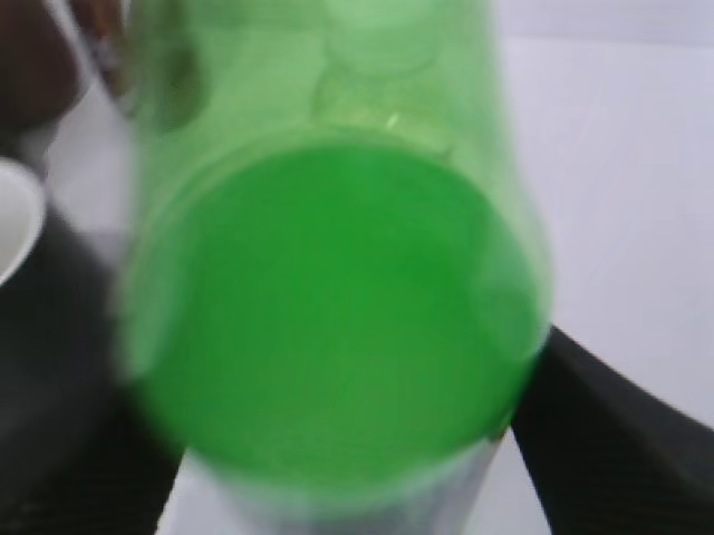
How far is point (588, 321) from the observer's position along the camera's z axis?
0.219 m

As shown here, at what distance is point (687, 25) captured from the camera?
0.333 metres

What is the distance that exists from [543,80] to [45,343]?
0.277 metres

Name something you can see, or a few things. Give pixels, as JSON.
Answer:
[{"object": "sprite", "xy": [336, 302]}]

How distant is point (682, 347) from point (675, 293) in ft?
0.080

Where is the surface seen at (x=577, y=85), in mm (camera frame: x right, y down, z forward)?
(121, -91, 308)

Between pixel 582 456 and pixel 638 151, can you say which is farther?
pixel 638 151

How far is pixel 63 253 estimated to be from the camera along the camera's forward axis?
0.205 meters

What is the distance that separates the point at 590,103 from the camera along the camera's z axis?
0.977 ft

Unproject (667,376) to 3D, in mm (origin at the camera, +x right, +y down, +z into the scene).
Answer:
(113, 47, 203)

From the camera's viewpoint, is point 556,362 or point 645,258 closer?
point 556,362

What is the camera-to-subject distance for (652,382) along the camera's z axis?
0.202 metres

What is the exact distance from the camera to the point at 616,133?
0.283 m

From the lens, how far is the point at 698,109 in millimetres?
288

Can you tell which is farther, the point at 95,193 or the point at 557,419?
the point at 95,193

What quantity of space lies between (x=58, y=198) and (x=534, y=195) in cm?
24.6

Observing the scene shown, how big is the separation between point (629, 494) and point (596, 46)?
1.035 ft

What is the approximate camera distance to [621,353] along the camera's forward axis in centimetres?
21.0
